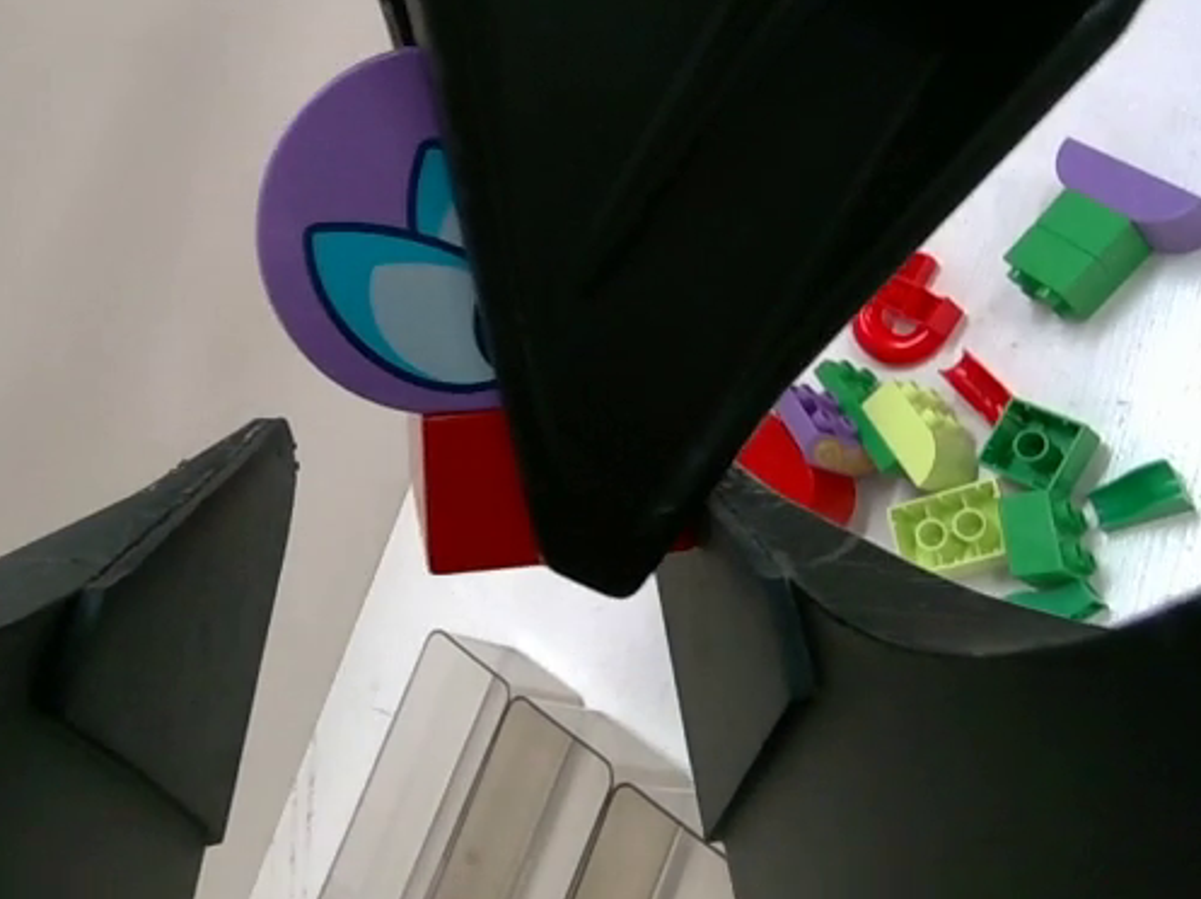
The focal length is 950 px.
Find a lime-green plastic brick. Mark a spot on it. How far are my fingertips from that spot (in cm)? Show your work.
Where the fingertips would meet: pixel (460, 440), depth: about 14.9 cm
Lime-green plastic brick: pixel (950, 535), depth: about 39.3 cm
Forward = object depth - fingertip depth = 39.3 - 14.9 = 24.4 cm
Right of the fingertips: about 19.6 cm
Down from the fingertips: about 6.7 cm
Straight-line distance = sqrt(forward^2 + right^2 + down^2) = sqrt(24.4^2 + 19.6^2 + 6.7^2) = 32.0 cm
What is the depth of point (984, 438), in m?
0.413
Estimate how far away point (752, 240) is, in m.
0.092
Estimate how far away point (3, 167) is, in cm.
49.9
